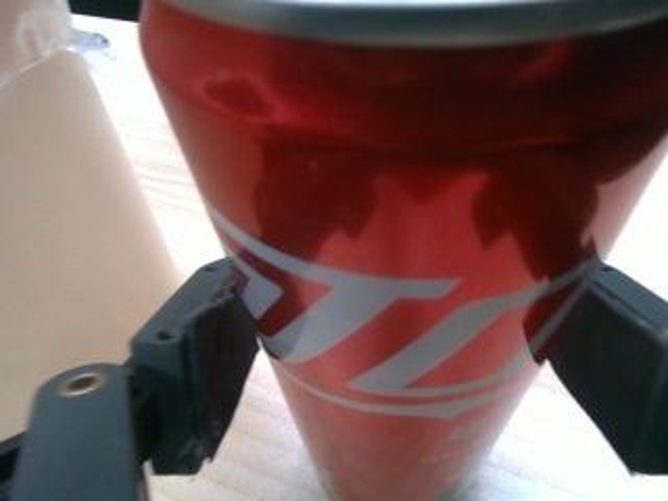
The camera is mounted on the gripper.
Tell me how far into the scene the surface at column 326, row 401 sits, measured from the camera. Approximately 5.6 cm.
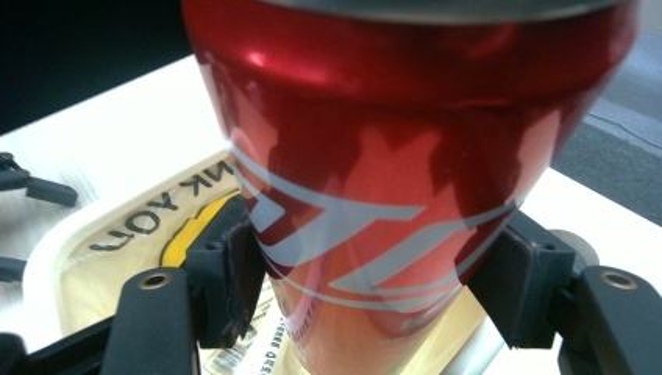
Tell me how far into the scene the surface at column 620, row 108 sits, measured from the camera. Approximately 135.9 cm.
